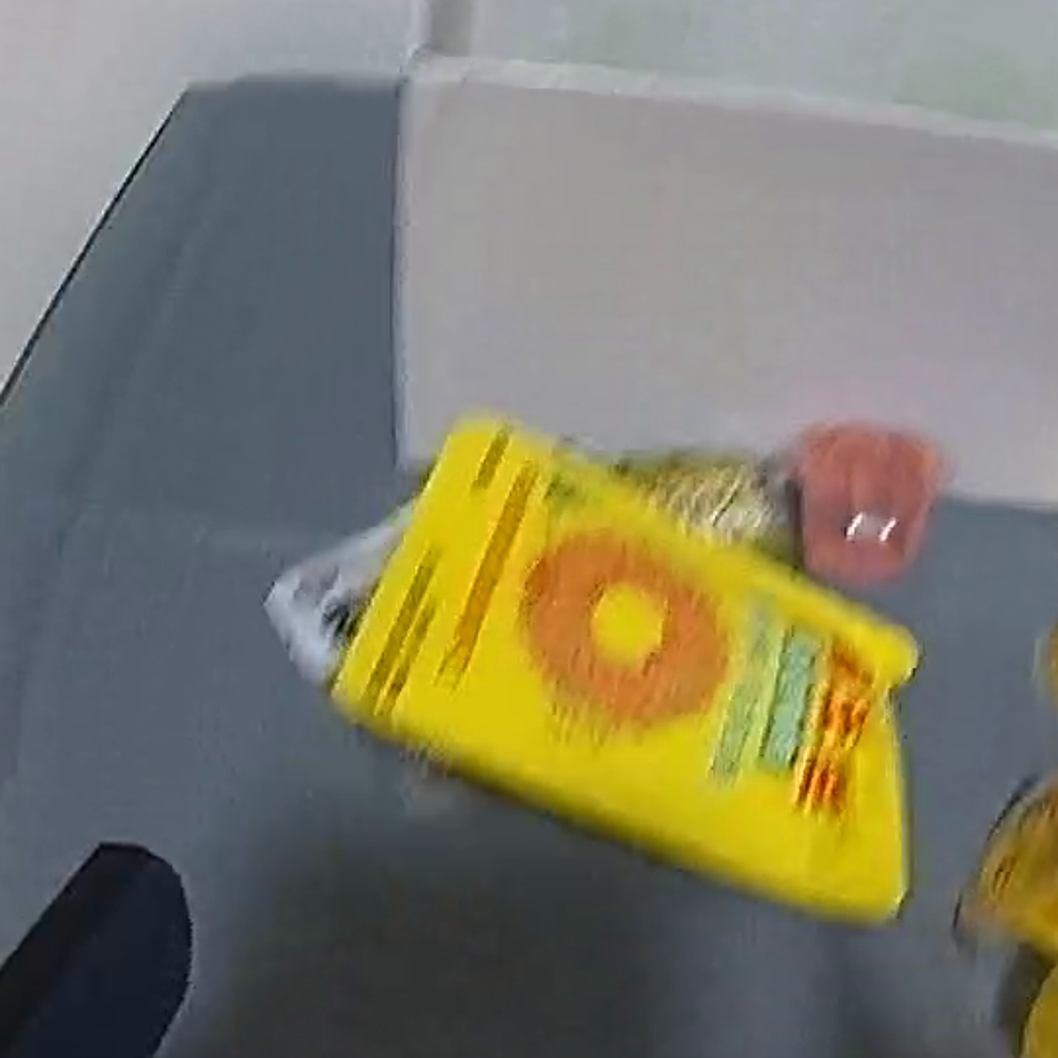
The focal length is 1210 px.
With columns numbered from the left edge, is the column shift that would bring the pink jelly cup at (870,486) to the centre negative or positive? Negative.
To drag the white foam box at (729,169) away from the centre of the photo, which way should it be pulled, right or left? Right.
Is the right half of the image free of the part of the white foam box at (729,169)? No.
